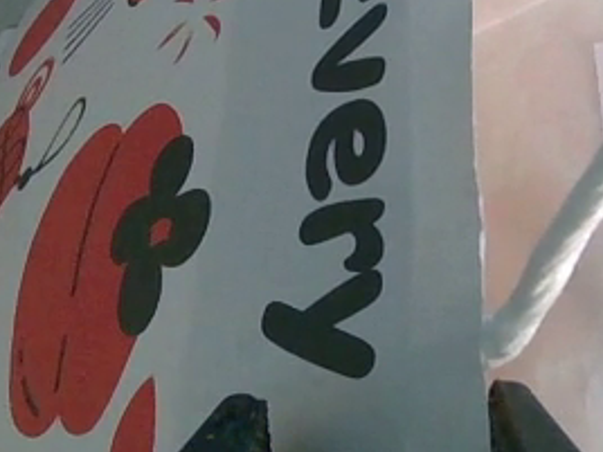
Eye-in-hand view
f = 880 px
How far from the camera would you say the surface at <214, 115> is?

That's 13.8 centimeters.

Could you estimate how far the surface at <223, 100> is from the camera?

It's about 13.8 centimeters away.

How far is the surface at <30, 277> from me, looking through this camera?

Maybe 17.3 centimeters.

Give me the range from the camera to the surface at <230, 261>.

I'd estimate 12.2 centimeters.

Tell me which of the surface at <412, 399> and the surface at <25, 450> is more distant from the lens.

Probably the surface at <25, 450>.

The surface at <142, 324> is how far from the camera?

Its depth is about 13.6 centimeters.

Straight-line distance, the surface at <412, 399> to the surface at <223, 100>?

They're about 6.3 centimeters apart.

